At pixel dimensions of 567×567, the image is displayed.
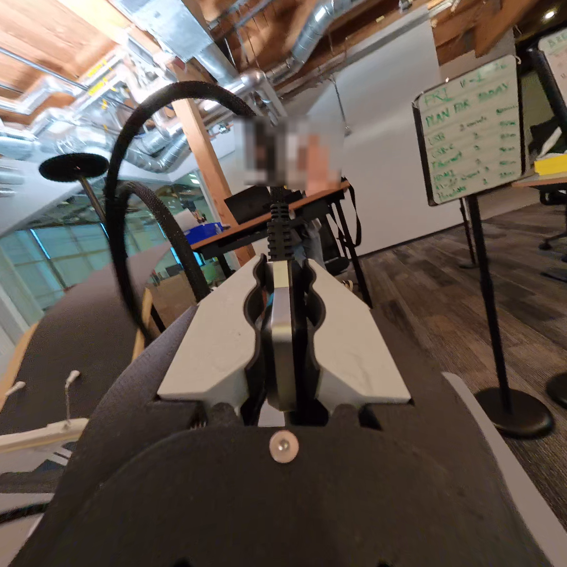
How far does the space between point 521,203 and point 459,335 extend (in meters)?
3.810

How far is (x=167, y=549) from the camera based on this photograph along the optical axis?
0.037 metres

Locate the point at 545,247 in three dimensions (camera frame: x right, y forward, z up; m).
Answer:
(2.352, 2.135, 0.319)

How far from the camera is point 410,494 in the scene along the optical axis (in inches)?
1.70

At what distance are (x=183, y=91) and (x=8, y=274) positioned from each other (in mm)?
6062

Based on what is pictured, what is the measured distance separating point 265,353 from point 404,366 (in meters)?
0.048

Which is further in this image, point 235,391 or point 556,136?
point 556,136

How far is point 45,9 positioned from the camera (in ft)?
6.747

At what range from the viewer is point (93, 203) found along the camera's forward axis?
1.704 metres

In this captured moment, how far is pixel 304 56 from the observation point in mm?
2667

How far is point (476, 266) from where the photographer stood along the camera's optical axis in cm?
231.3

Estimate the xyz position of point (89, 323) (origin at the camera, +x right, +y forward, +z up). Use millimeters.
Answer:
(-355, 435, -74)

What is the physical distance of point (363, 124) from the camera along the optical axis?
373.1 cm

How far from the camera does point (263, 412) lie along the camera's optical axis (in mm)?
467

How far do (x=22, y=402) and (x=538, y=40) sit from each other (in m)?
1.408

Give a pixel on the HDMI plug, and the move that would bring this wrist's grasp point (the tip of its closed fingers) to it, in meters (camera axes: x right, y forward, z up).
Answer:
[282,346], offset (-0.001, -0.063, -0.039)

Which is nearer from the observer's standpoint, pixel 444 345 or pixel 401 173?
pixel 444 345

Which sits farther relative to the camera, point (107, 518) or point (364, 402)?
point (364, 402)
